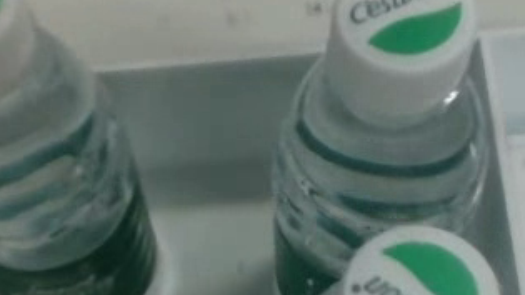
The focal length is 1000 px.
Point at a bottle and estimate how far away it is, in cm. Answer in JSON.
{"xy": [382, 147], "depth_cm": 25.9}
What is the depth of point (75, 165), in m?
0.279
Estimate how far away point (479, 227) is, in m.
0.350
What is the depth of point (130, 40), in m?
0.454
